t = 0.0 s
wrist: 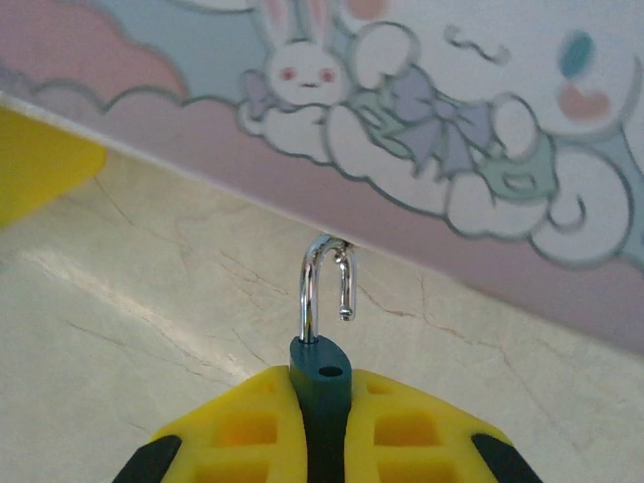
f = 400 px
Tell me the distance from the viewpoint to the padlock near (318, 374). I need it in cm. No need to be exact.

7 cm

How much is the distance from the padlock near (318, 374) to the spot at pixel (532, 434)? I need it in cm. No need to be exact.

15 cm

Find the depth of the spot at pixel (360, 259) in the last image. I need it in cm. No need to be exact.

16 cm

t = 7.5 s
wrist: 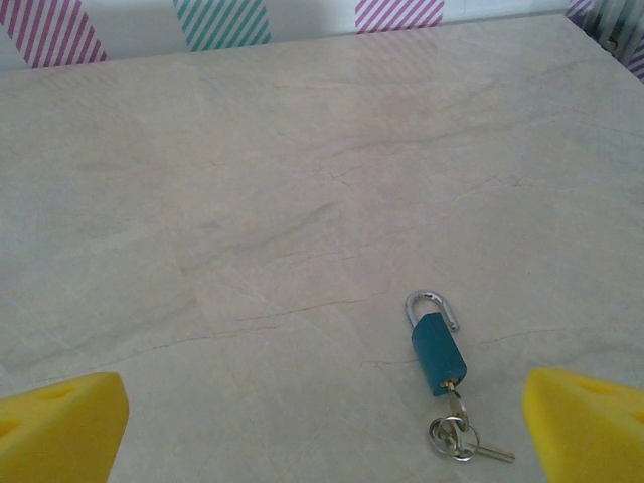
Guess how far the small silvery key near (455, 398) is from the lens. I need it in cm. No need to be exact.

15 cm

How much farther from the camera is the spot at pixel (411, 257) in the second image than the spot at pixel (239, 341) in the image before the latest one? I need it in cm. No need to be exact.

5 cm

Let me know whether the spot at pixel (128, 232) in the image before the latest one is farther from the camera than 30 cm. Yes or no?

no

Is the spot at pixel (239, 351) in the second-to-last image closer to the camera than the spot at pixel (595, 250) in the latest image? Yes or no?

yes

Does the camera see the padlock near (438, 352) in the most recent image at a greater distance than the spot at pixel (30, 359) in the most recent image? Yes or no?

no

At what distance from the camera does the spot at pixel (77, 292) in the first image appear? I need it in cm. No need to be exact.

16 cm

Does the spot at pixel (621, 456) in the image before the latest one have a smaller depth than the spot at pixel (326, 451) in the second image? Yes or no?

no

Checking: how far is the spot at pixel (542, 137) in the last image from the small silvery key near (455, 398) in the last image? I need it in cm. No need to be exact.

20 cm

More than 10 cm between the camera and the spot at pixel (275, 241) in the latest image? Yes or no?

yes

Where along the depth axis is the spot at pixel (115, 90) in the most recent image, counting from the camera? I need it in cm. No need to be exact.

37 cm

